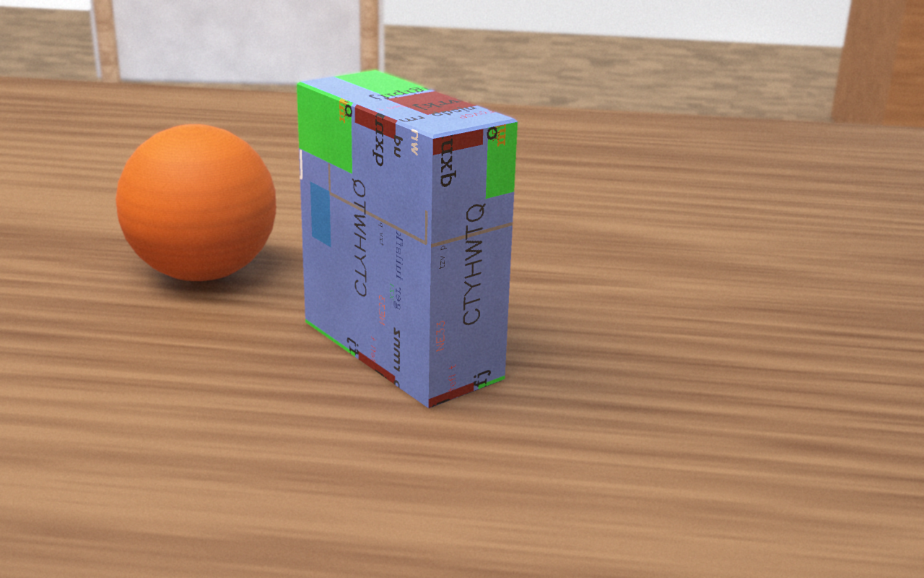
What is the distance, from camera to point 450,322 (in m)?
0.312

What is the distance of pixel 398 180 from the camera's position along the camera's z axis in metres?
0.302

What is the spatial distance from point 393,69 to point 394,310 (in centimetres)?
367.3

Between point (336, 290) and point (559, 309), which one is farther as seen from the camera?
point (559, 309)

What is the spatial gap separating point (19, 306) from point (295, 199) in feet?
0.460

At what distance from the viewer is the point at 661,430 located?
313 mm

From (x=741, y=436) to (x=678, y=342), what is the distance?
59 mm

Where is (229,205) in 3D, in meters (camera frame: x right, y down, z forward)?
(-0.080, -0.029, 0.369)

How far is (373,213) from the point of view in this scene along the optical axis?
317 mm

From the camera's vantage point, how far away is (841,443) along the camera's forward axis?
0.309m

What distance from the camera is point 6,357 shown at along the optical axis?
1.120 ft

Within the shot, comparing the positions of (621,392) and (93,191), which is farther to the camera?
(93,191)

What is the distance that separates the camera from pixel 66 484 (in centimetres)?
28.1

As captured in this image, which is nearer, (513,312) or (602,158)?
(513,312)

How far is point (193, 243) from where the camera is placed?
369 millimetres

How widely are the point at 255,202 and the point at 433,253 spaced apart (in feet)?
0.340

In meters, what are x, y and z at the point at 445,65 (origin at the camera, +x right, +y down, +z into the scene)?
(-0.063, -0.828, 3.983)
